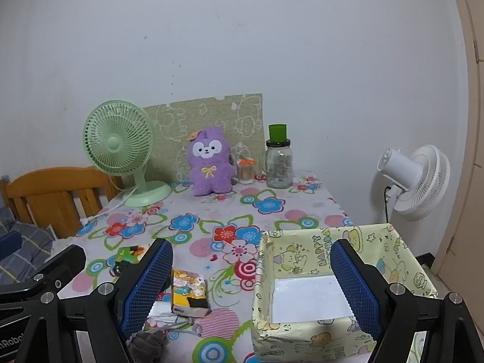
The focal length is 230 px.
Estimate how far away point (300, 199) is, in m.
0.608
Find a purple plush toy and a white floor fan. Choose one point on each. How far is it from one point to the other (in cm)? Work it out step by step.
Purple plush toy: at (210, 164), depth: about 66.8 cm
White floor fan: at (415, 182), depth: about 63.8 cm
Gap across the image: about 69.1 cm
Depth gap = 66.8 - 63.8 = 3.0 cm
Distance = sqrt(gap across the image^2 + depth gap^2) = sqrt(69.1^2 + 3.0^2) = 69.2 cm
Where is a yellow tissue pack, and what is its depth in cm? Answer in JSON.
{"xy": [190, 291], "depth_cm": 29.2}
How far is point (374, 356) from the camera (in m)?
0.043
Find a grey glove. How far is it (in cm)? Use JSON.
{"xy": [149, 345], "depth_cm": 20.0}
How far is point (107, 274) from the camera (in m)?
0.354
